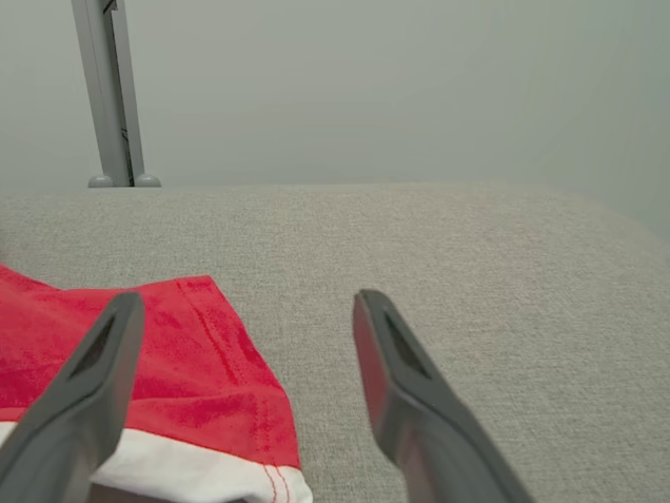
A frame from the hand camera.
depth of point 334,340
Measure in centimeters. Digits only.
27.4
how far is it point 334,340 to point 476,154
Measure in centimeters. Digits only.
63.0
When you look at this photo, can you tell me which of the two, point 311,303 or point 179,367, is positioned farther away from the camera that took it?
point 311,303
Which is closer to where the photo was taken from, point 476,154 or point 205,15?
point 205,15
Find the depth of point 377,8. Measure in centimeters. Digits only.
70.5
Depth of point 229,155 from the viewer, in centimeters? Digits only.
77.1
